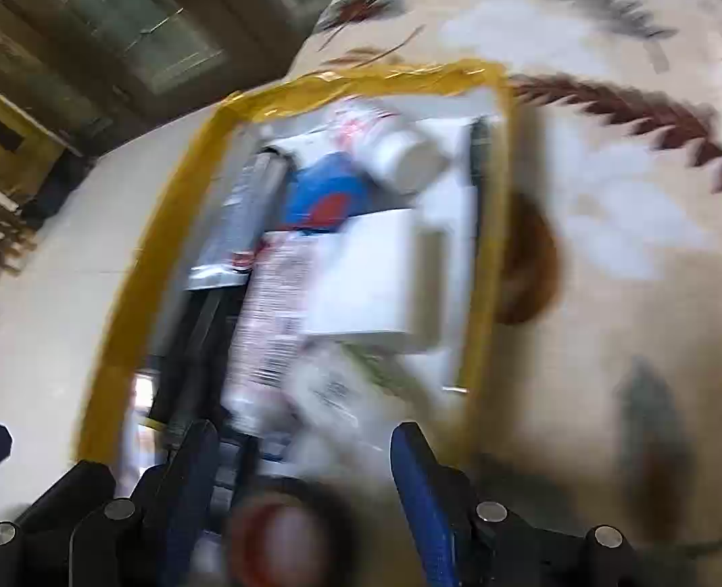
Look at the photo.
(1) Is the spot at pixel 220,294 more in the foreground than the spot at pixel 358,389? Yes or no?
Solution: No.
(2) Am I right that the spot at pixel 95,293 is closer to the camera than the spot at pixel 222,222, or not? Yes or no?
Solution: No.
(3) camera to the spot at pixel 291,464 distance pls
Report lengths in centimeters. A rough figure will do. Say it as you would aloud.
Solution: Fourteen centimetres.
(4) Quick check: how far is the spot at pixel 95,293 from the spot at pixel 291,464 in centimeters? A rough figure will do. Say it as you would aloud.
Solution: One hundred forty-four centimetres.
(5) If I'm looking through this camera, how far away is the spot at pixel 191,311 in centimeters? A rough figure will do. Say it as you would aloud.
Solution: Twenty centimetres.
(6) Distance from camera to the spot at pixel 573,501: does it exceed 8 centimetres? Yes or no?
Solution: Yes.
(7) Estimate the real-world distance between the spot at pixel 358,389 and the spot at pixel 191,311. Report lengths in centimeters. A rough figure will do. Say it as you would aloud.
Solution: Eleven centimetres.
